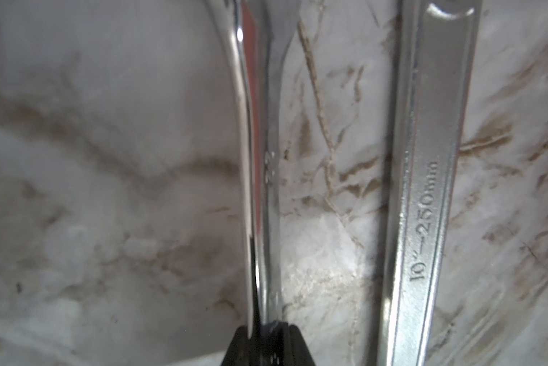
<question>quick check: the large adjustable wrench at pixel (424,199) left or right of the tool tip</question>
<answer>Right</answer>
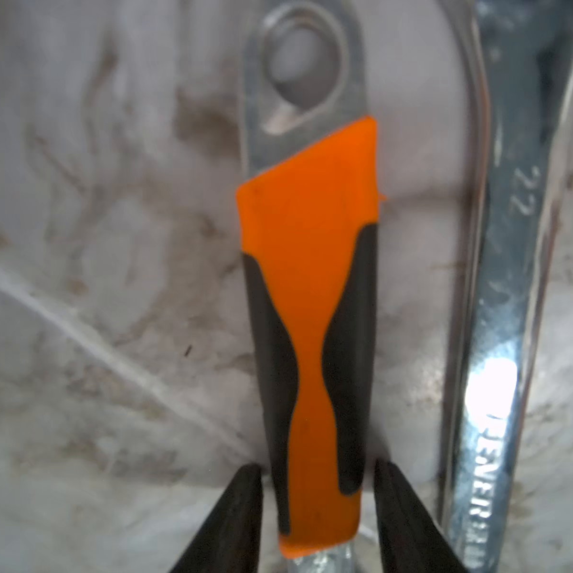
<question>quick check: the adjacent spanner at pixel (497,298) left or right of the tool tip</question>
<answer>Right</answer>
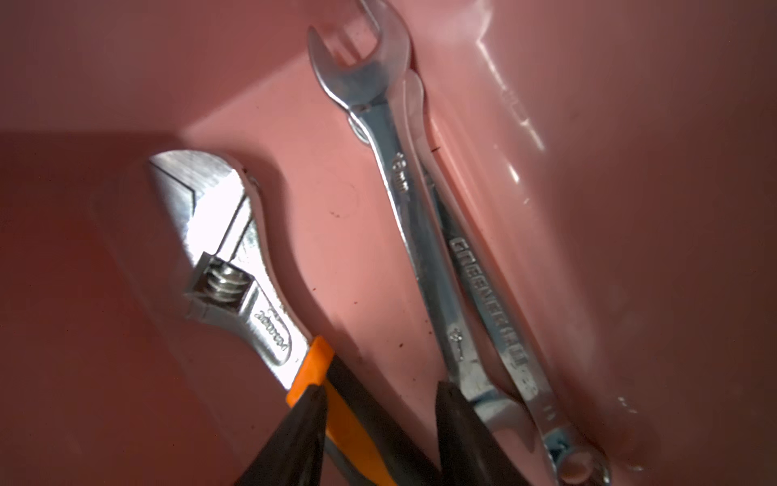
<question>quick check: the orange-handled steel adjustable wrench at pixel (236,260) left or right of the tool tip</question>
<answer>Left</answer>
